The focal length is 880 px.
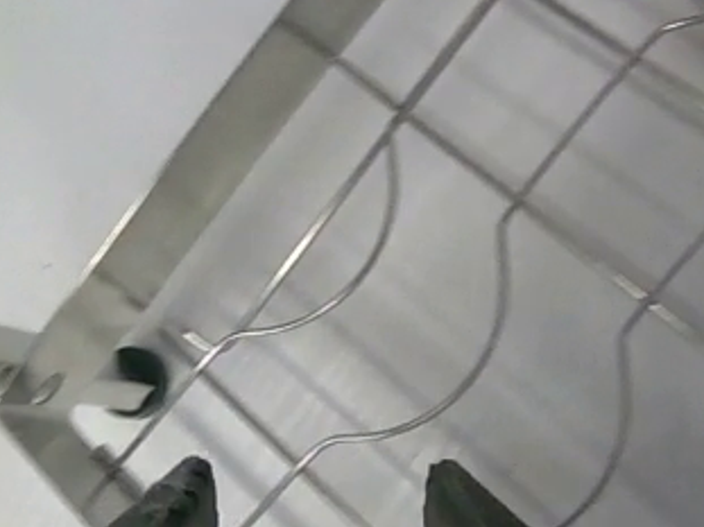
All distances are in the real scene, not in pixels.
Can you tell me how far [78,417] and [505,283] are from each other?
14.8cm

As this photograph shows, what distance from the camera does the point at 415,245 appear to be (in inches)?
10.43

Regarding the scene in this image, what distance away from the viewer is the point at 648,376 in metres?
0.234

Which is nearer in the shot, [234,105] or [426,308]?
[234,105]

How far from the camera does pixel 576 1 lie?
0.265 m

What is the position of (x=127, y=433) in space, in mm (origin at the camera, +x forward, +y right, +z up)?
(283, -73, -56)

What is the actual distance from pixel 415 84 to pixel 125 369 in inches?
5.01

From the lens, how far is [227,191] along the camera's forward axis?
0.232 metres

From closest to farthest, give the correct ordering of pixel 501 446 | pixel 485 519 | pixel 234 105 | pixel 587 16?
pixel 485 519 → pixel 234 105 → pixel 501 446 → pixel 587 16

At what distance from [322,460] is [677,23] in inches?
6.23

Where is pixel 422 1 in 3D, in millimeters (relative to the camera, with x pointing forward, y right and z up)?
(282, 21, 80)

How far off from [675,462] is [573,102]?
0.342 ft

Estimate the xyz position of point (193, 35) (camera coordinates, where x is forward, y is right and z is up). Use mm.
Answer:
(309, -54, 77)

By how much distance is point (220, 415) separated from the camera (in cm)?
27.4

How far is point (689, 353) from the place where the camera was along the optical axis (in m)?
0.232

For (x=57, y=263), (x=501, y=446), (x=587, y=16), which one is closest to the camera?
(x=501, y=446)

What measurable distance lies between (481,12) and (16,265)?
0.179 metres

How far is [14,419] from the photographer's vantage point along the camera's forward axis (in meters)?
0.216

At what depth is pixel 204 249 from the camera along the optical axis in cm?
28.9

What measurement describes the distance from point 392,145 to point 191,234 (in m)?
0.074

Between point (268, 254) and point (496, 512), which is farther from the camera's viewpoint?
point (268, 254)

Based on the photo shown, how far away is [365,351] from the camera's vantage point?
26.2cm

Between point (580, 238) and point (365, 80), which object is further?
point (365, 80)
